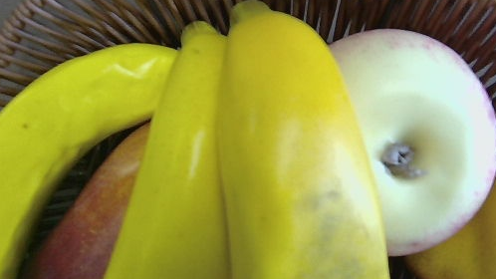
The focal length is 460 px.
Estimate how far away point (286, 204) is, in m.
0.107
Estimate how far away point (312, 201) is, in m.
0.107
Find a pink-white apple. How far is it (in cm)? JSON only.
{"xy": [426, 118], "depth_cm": 13.9}
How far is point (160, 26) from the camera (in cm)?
20.5
